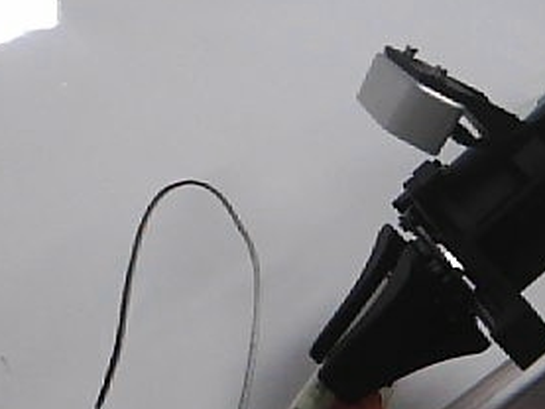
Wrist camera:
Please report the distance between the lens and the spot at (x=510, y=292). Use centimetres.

~40.6 cm

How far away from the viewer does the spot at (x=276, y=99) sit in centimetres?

~54.8 cm

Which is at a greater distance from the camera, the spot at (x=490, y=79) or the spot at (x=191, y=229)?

the spot at (x=490, y=79)

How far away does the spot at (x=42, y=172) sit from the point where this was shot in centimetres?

~45.8 cm

